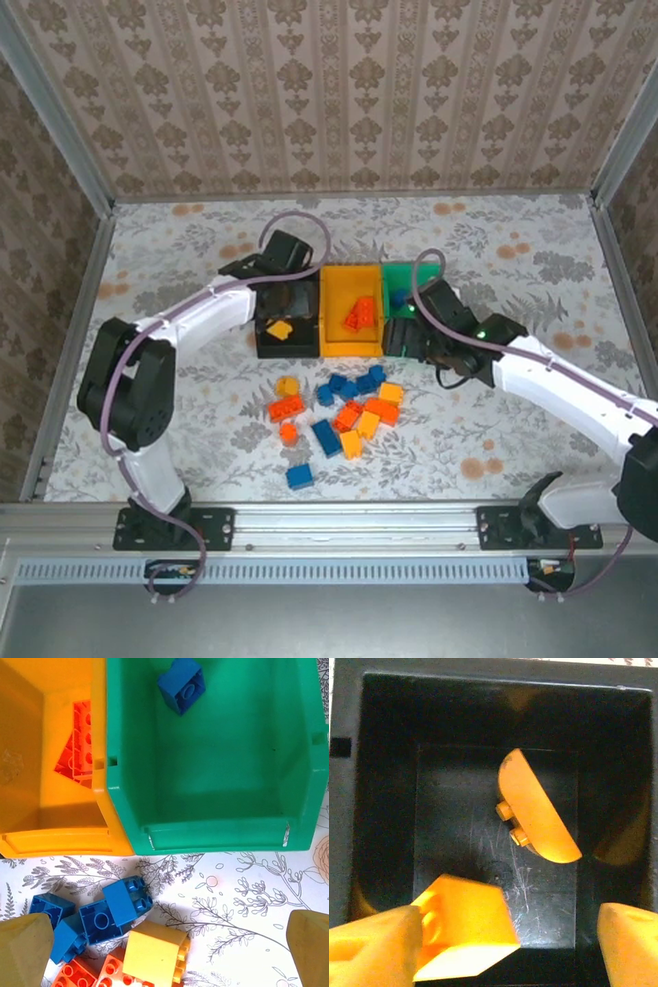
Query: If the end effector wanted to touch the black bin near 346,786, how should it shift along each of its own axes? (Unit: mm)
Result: 54 mm to the left, 41 mm up, 16 mm forward
